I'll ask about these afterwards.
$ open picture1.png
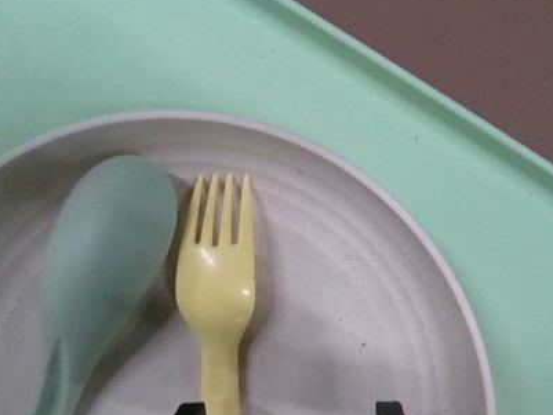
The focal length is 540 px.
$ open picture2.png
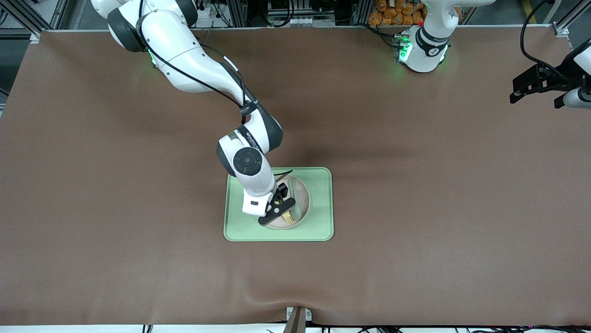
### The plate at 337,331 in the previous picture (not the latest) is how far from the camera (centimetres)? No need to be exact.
Approximately 18 cm.

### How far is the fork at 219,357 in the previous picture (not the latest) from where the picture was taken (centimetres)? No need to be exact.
Approximately 18 cm.

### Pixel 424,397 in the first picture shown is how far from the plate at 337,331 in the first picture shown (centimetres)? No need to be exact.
Approximately 4 cm.

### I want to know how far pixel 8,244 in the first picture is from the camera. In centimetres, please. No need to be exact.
Approximately 18 cm.

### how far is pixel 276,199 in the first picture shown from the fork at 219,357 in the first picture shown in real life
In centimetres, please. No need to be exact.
Approximately 6 cm.

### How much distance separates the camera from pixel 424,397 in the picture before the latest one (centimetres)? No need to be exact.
Approximately 18 cm.

